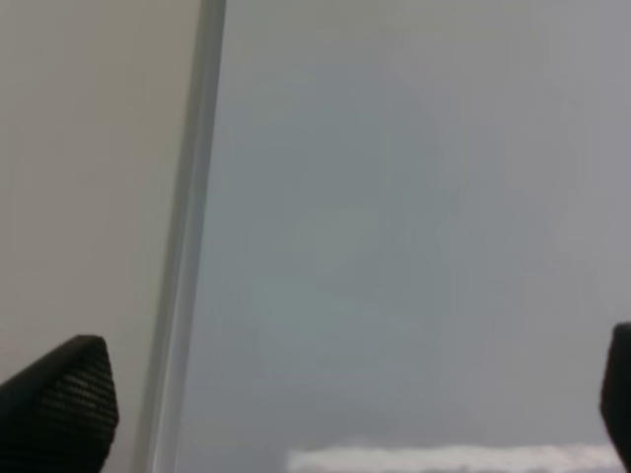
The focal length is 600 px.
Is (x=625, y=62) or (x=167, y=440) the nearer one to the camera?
(x=167, y=440)

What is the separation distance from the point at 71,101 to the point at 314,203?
0.206m

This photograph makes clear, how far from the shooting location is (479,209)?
1.337ft

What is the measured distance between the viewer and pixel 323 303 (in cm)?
36.9

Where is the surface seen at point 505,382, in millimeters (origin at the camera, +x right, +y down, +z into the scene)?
(106, 83, 336)

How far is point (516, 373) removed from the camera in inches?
13.35

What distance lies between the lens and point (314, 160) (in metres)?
0.433

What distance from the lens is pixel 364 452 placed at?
1.026 ft

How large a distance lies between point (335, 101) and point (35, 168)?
22.2 cm

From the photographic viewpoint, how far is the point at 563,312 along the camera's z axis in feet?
1.191

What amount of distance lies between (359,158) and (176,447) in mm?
229

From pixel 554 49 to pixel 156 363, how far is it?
15.13 inches

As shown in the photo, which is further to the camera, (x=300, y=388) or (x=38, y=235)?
(x=38, y=235)

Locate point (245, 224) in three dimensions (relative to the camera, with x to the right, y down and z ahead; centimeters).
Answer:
(-4.6, -0.6, 40.5)

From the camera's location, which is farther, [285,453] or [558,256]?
[558,256]

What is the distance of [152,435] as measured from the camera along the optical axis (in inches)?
12.59

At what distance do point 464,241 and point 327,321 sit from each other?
10.7 centimetres

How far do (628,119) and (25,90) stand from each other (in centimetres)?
45.2

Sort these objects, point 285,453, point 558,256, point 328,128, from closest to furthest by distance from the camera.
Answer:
point 285,453 → point 558,256 → point 328,128

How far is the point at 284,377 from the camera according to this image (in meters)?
0.339

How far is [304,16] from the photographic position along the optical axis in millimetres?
509

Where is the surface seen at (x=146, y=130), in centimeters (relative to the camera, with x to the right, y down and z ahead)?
(-12.7, -7.7, 45.4)

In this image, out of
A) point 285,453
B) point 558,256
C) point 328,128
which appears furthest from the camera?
point 328,128
